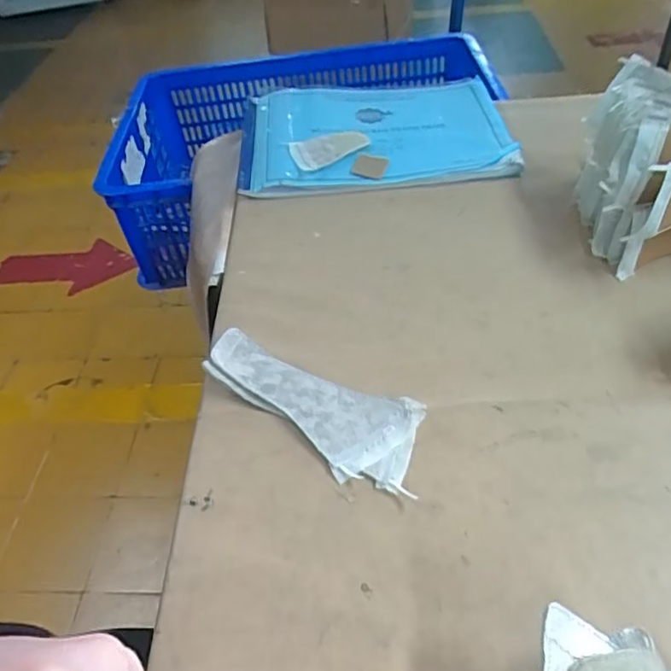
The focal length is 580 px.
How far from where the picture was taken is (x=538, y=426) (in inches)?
15.25

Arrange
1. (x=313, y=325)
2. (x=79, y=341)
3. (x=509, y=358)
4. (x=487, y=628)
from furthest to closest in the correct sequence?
(x=79, y=341), (x=313, y=325), (x=509, y=358), (x=487, y=628)

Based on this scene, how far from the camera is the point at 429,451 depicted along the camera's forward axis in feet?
1.264

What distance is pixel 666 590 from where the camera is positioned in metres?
0.310

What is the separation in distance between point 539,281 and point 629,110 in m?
0.150

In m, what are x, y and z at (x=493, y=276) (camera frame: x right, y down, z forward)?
(0.131, -0.049, 0.484)

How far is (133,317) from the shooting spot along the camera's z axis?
5.037 feet

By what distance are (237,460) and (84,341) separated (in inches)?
47.86

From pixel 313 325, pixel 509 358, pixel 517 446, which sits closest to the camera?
pixel 517 446

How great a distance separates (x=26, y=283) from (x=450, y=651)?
1602 millimetres

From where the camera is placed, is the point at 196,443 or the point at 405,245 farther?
the point at 405,245

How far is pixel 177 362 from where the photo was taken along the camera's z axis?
53.62 inches

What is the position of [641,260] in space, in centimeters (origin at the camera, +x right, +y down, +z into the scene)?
(25.5, -6.2, 48.6)

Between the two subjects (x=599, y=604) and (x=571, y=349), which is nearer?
(x=599, y=604)

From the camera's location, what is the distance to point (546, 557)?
1.077 feet

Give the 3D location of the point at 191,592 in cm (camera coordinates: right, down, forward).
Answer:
(-8.3, 14.8, 33.4)

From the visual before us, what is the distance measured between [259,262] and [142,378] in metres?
0.936

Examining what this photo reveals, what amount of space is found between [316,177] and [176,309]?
988 millimetres

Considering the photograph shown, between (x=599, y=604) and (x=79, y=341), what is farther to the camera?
(x=79, y=341)

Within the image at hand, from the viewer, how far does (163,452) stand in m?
1.281

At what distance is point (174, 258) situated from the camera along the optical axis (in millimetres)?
853

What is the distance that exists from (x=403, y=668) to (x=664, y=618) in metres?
0.137

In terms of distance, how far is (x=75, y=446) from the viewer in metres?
1.314
